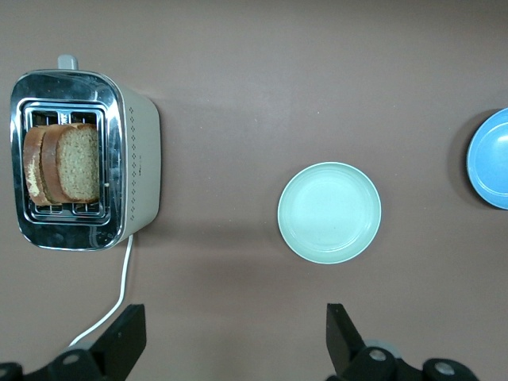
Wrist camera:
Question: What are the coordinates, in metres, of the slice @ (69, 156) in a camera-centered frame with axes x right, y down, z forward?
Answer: (-0.238, -0.047, 0.388)

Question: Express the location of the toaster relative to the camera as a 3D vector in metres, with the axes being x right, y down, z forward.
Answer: (-0.257, -0.130, 0.403)

